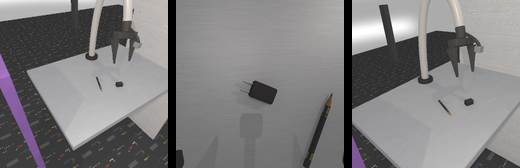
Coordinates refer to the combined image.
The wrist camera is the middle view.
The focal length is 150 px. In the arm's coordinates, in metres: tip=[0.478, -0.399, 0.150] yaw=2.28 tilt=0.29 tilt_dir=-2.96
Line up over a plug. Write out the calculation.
Plug: pixel (261, 92)
Where the gripper would land: (249, 113)
Gap right in the picture: about 0.016 m
Gap up in the picture: about 0.034 m
Picture right, in the arm's axes = (cos(yaw), sin(yaw)) = (cos(2.28), sin(2.28)) = (-0.651, 0.759)
Picture up, in the arm's axes = (-sin(yaw), cos(yaw)) = (-0.759, -0.651)
Move = gap right * picture right + gap up * picture up = 0.016 * (-0.651, 0.759) + 0.034 * (-0.759, -0.651) = (-0.036, -0.010) m
New position = tip + move = (0.478, -0.399) + (-0.036, -0.010) = (0.442, -0.409) m
Length of the move = sqrt((-0.036)^2 + (-0.010)^2) = 0.037 m
Lined up before the move (within 0.02 m)? 0.037 >= 0.02, so no
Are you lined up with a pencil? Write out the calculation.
Pencil: pixel (317, 133)
Where the gripper would land: (249, 113)
Gap right in the picture: about 0.106 m
Gap up in the picture: about -0.033 m
Picture right, in the arm's axes = (cos(yaw), sin(yaw)) = (cos(2.28), sin(2.28)) = (-0.651, 0.759)
Picture up, in the arm's axes = (-sin(yaw), cos(yaw)) = (-0.759, -0.651)
Move = gap right * picture right + gap up * picture up = 0.106 * (-0.651, 0.759) + (-0.033) * (-0.759, -0.651) = (-0.044, 0.102) m
New position = tip + move = (0.478, -0.399) + (-0.044, 0.102) = (0.434, -0.297) m
Length of the move = sqrt((-0.044)^2 + 0.102^2) = 0.111 m
Lined up (within 0.02 m)? 0.111 >= 0.02, so no
